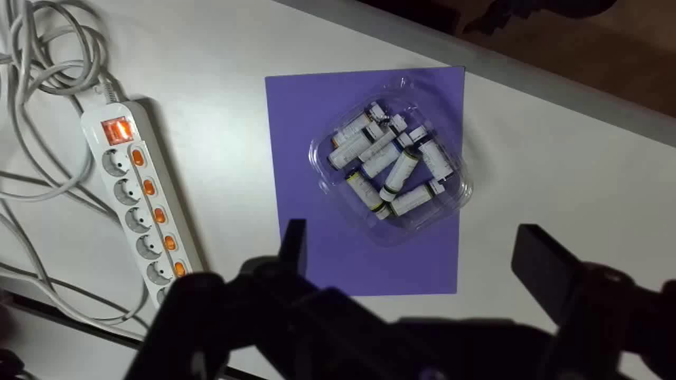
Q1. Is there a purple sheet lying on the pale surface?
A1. Yes, there is.

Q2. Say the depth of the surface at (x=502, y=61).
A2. approximately 505 mm

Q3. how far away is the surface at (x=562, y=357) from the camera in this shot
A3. approximately 74 mm

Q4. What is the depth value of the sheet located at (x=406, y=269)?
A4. approximately 576 mm

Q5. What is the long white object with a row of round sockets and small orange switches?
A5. It is a power strip.

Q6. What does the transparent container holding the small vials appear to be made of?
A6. Clear plastic

